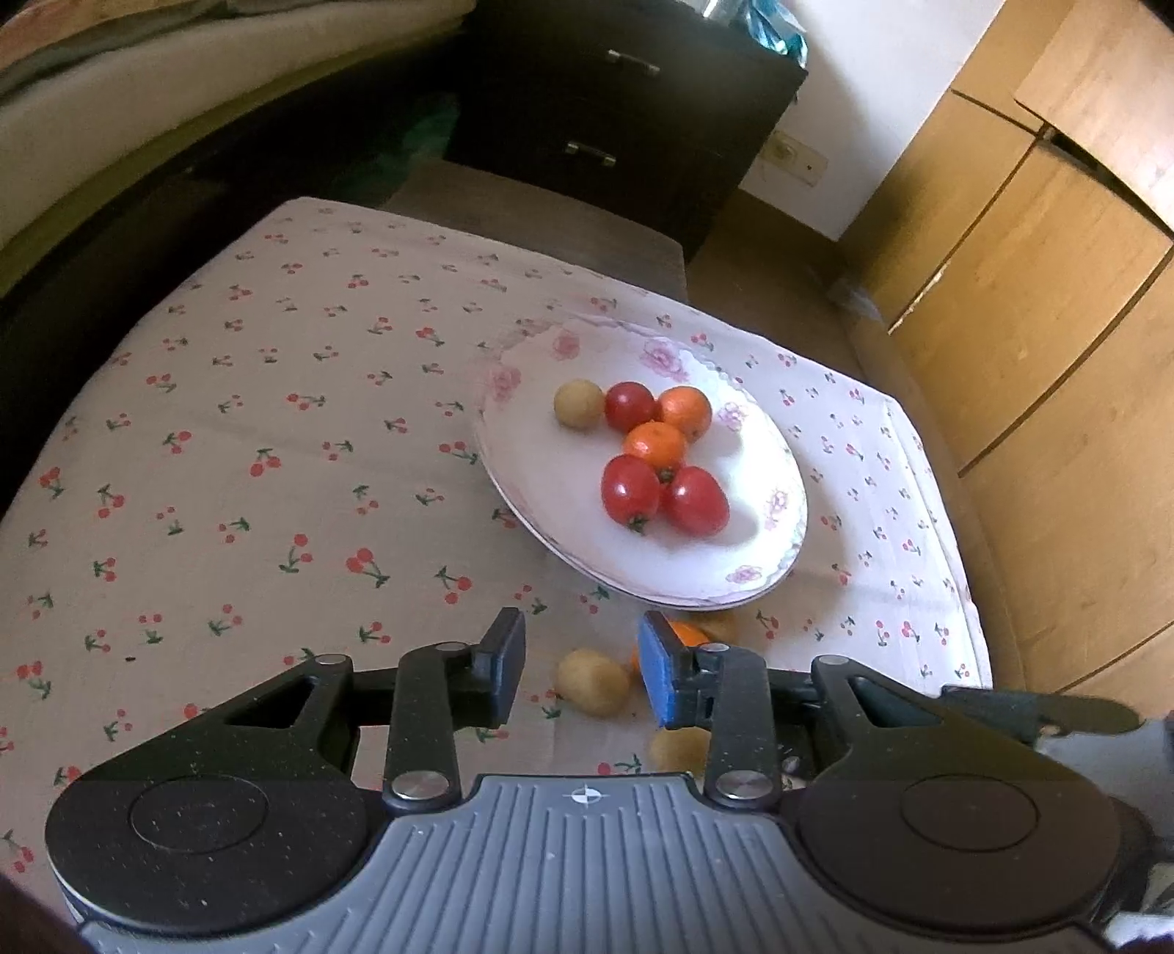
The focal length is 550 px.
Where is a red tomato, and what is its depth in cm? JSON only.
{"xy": [695, 505], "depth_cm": 26.2}
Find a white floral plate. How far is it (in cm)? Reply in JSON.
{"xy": [544, 468], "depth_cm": 26.8}
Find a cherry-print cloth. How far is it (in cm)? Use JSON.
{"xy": [266, 488], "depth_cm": 20.9}
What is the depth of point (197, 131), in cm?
23.5
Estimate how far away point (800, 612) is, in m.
0.285
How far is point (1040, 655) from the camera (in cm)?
54.6
